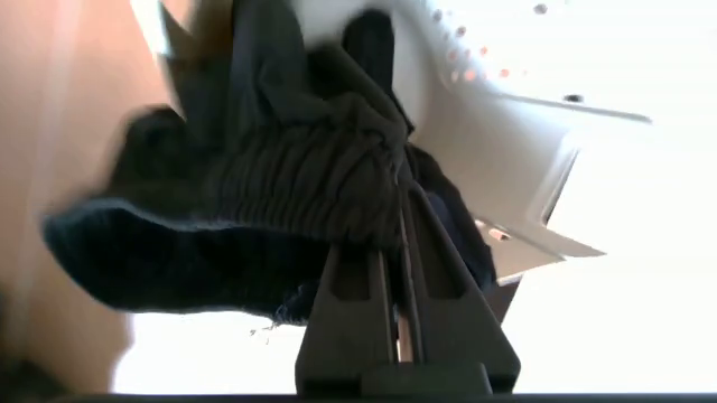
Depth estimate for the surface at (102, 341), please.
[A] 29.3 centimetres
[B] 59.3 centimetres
[B]
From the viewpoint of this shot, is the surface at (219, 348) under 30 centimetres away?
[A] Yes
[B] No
[B]
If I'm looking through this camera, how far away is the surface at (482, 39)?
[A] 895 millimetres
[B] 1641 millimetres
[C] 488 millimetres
[C]
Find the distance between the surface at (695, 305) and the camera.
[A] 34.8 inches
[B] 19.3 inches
[B]
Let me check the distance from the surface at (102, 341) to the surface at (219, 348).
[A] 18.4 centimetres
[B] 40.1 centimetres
[A]
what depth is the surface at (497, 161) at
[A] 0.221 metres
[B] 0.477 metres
[B]
